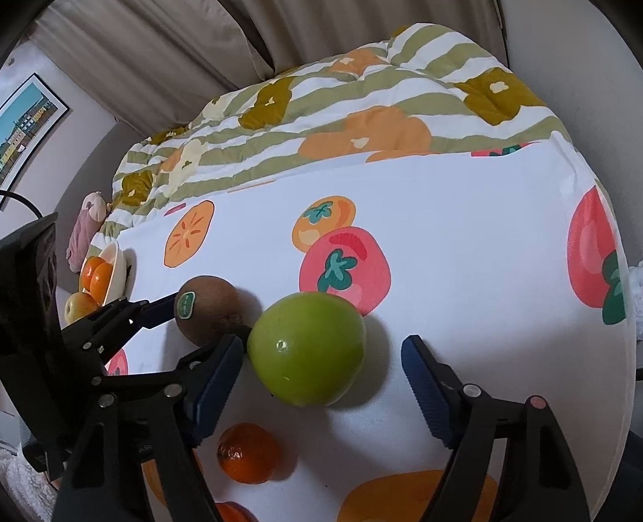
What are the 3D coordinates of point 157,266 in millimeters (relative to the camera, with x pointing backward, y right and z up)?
(-256, -195, -5)

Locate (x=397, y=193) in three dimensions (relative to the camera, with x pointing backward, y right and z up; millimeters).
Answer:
(-163, 52, 47)

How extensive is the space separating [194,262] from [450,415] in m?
0.235

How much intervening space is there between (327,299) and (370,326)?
0.130 feet

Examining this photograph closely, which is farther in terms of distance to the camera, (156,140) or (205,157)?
(156,140)

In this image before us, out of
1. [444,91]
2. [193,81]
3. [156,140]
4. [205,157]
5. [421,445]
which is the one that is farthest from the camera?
[156,140]

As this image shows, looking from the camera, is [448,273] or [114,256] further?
[114,256]

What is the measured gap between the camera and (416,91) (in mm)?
440

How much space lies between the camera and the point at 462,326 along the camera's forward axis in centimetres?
11.0

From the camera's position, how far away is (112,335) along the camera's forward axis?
0.398 ft

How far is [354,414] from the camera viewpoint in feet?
0.366

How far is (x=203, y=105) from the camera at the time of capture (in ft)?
3.691

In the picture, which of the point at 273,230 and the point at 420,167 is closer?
the point at 420,167

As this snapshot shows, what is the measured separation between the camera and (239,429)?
10.9cm

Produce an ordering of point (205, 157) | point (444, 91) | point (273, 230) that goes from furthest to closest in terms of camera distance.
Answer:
point (205, 157)
point (444, 91)
point (273, 230)

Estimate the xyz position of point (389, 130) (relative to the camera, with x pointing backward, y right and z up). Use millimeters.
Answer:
(-443, 134, 261)

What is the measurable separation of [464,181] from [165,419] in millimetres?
198

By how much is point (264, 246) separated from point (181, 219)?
163mm

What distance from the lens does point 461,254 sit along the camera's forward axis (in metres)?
0.126

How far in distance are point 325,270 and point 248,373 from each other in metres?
0.083

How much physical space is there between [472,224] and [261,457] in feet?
0.568

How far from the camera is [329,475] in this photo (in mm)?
98

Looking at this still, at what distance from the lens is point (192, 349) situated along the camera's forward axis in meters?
0.175
